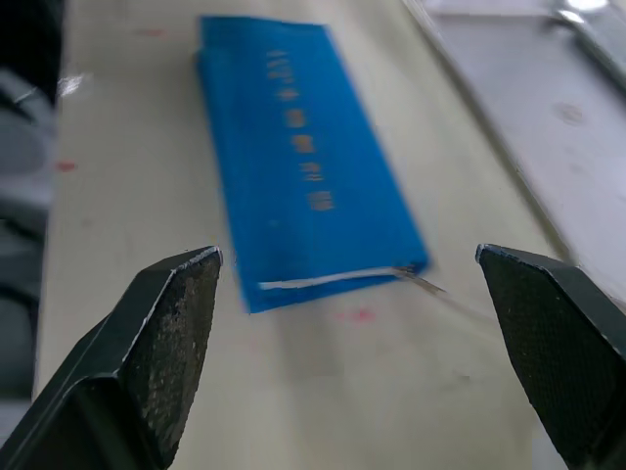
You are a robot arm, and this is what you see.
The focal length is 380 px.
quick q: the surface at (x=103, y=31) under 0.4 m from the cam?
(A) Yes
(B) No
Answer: (A) Yes
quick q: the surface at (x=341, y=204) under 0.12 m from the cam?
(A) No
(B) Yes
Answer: (A) No
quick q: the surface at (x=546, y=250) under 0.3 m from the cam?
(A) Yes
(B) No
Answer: (A) Yes
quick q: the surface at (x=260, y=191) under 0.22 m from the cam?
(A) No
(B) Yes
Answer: (B) Yes
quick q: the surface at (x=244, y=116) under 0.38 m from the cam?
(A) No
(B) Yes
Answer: (B) Yes
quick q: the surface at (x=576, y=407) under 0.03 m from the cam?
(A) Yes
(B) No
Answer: (B) No
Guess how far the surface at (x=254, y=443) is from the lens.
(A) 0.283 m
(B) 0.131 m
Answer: (B) 0.131 m
